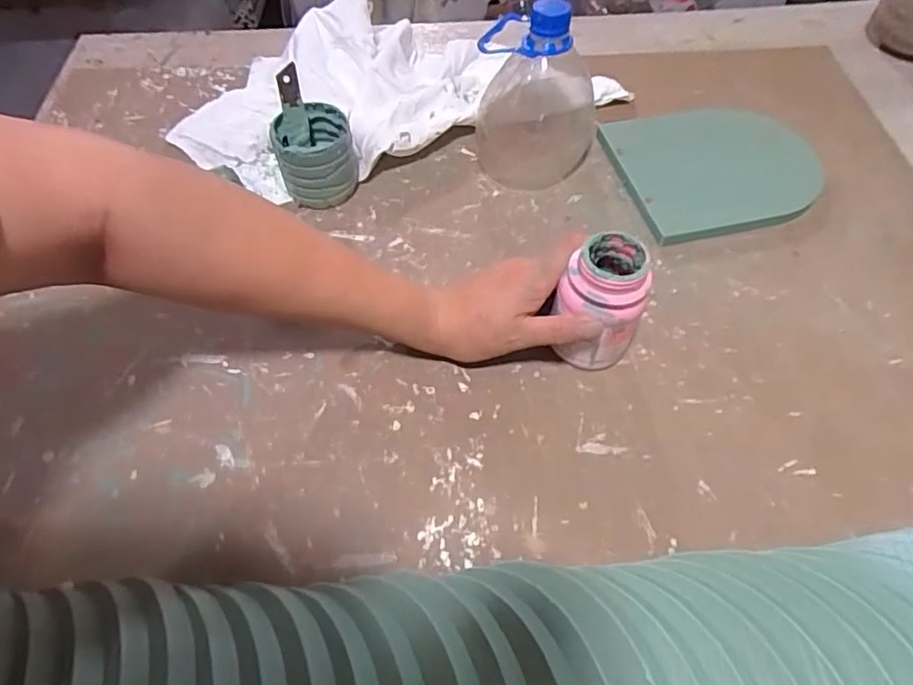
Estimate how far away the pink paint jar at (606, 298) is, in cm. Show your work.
Endpoints: (627, 234), (573, 366)
Real size ≈ 9.5 cm
Size in pixels = √((627 - 573)² + (366 - 234)²) = 143 px
Focal length ≈ 590 px
Depth = focal length × real size / size in pixels = 590 × 9.5 / 143 = 39.2 cm
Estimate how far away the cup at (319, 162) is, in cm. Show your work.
Endpoints: (314, 102), (314, 210)
Real size ≈ 9.2 cm
Size in pixels = 210 - 102 = 108 px
Depth = focal length × real size / size in pixels = 590 × 9.2 / 108 = 50.3 cm
